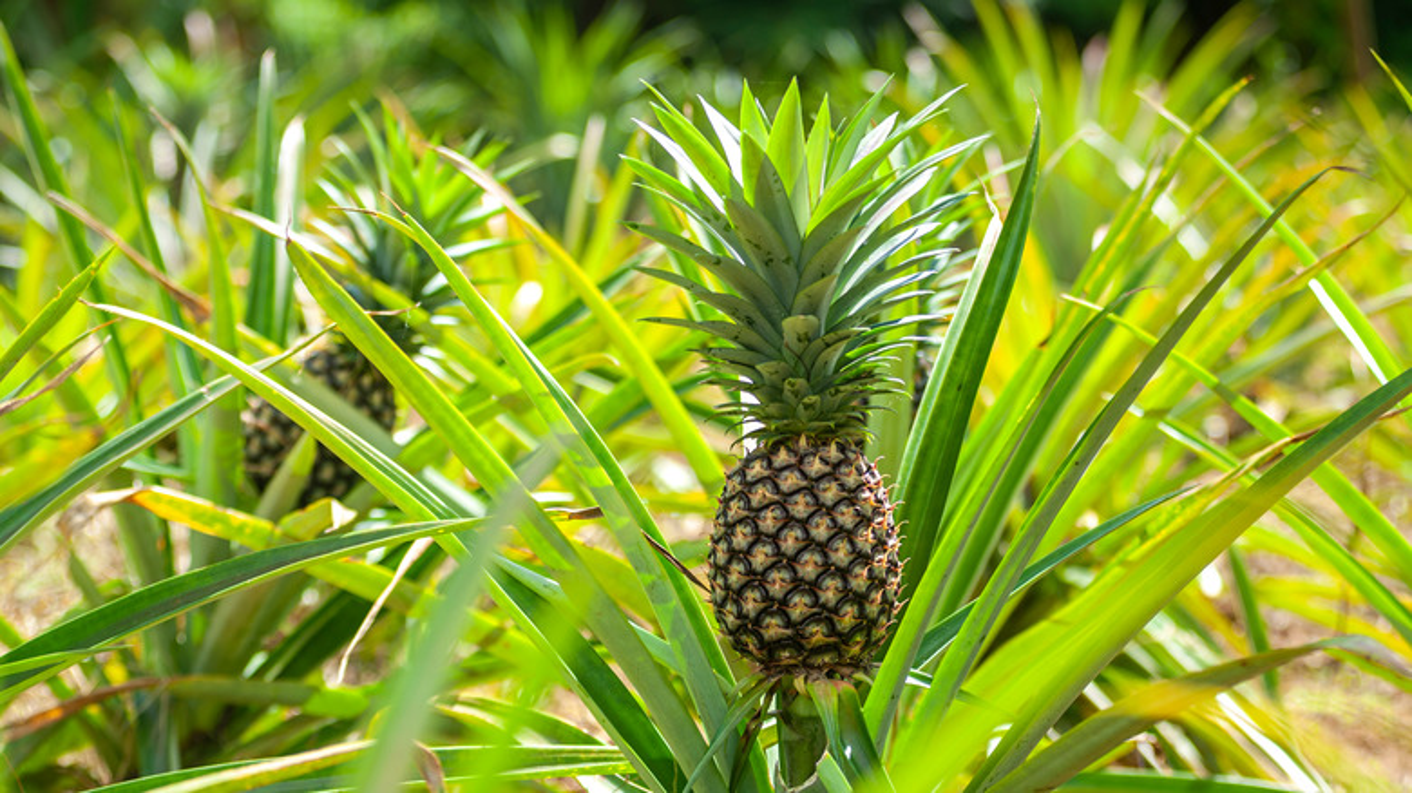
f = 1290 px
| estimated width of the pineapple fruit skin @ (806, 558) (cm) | 10.7 |
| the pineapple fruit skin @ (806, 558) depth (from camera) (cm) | 72.6 |
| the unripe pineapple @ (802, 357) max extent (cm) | 34.0 |
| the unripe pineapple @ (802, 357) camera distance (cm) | 74.6 |
